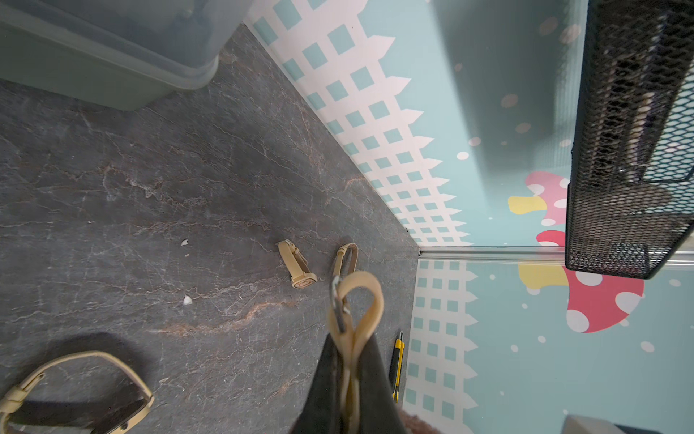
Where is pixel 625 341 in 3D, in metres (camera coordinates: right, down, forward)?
(0.587, 0.262, 0.516)

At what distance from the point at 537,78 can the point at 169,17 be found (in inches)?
16.24

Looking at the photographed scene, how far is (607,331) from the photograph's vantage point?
0.54 meters

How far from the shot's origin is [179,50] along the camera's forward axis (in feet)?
0.45

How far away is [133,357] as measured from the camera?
0.20 m

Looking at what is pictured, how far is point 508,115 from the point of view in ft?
1.26

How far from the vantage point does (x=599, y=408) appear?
19.36 inches

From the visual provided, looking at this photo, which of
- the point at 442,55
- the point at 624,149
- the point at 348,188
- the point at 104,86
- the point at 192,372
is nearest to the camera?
the point at 104,86

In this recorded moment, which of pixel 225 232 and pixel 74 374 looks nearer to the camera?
pixel 74 374

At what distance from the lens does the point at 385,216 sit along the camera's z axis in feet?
2.00

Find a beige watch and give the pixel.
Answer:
(358, 279)

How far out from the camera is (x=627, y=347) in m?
0.51

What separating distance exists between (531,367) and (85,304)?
0.80 meters

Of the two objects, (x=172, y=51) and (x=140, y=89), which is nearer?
(x=172, y=51)

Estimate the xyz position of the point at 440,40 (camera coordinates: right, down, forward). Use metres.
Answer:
(0.119, -0.211, 0.320)

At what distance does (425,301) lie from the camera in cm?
78.0

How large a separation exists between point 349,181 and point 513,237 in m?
0.50

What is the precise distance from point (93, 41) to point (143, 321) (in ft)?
0.66
